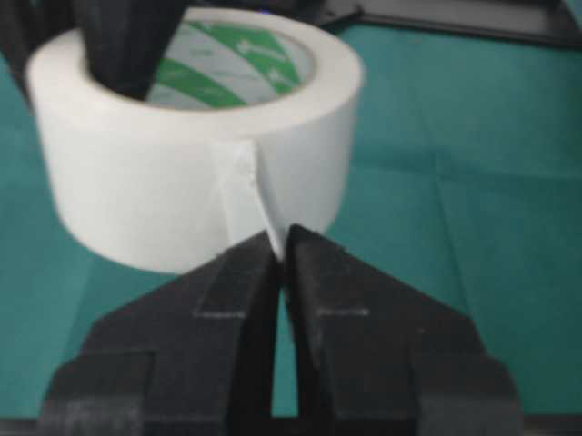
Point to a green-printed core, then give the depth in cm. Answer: <244, 62>, 17 cm
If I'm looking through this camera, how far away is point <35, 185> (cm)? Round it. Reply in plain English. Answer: Approximately 38 cm.
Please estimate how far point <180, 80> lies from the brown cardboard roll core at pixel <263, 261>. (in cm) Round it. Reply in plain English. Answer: The camera can't see the brown cardboard roll core from here.
